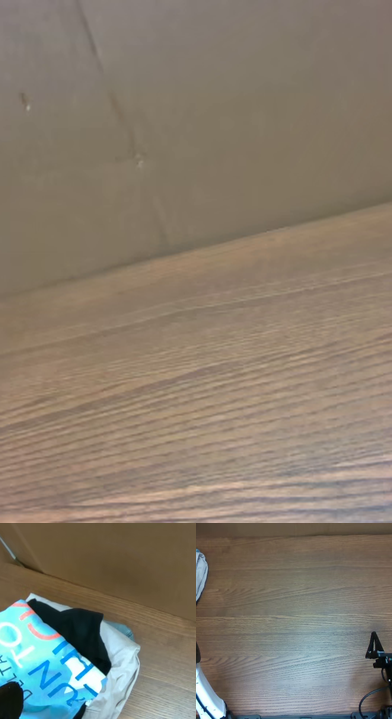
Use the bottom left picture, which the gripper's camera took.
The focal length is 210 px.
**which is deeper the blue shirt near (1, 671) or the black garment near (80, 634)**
the black garment

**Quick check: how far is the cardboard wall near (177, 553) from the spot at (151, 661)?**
9.9 inches

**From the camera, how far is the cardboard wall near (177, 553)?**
12.0 inches

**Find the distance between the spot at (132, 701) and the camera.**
17.1 inches

